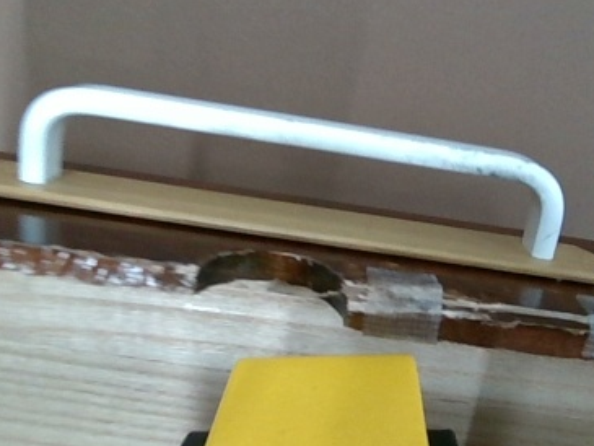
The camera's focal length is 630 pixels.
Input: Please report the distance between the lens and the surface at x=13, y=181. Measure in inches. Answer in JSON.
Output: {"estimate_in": 7.6}
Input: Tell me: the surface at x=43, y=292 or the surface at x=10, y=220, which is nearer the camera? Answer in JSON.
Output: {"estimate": "surface at x=10, y=220"}
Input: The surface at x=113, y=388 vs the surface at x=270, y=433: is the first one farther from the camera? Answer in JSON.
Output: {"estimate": true}
